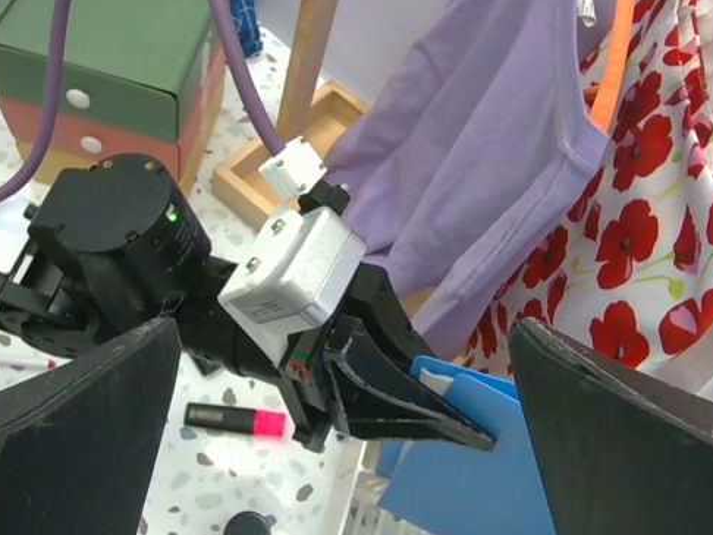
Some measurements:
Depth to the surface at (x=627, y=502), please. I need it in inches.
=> The depth is 4 in.
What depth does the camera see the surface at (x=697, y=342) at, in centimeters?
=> 35 cm, roughly.
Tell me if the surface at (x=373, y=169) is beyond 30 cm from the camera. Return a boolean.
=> true
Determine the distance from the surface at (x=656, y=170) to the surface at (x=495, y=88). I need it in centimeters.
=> It's about 13 cm.
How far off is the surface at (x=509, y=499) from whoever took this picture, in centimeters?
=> Approximately 36 cm.
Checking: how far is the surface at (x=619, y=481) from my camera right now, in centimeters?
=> It's roughly 9 cm from the lens.
